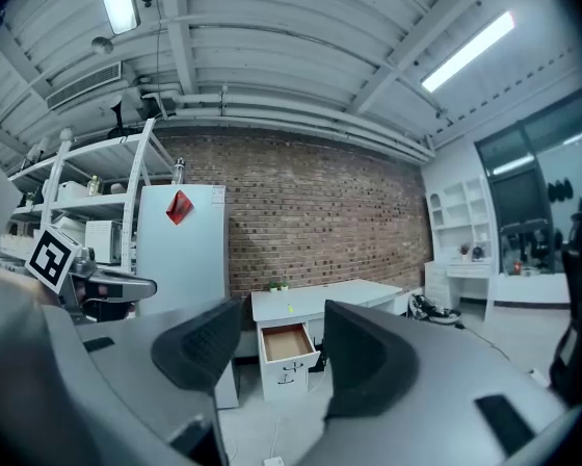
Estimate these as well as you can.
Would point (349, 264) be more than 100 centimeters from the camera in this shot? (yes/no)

Yes

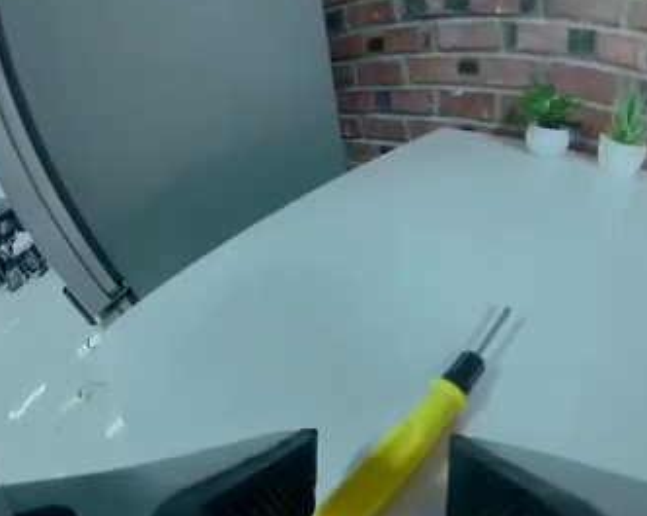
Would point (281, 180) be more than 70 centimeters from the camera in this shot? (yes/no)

No

